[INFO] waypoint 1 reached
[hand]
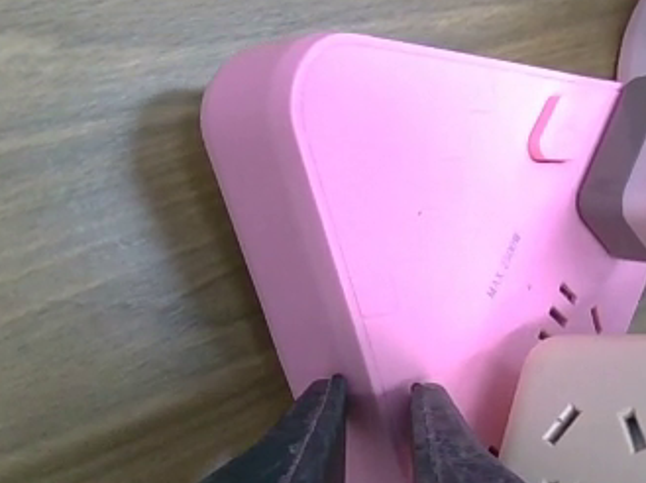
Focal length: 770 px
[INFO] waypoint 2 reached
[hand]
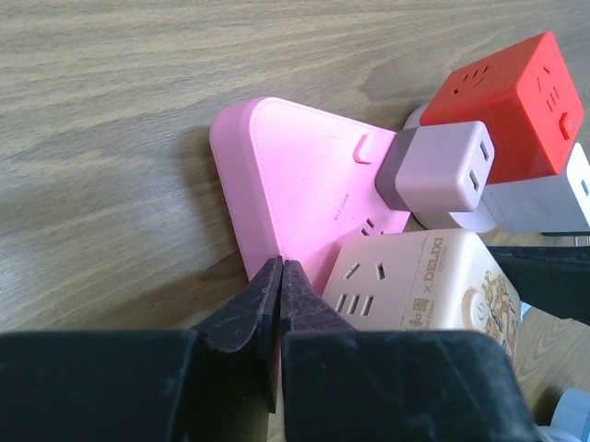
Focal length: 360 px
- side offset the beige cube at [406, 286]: Right by 4.2 cm
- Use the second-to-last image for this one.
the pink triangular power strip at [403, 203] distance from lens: 14.7 cm
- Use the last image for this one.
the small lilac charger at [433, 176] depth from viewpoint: 16.0 cm
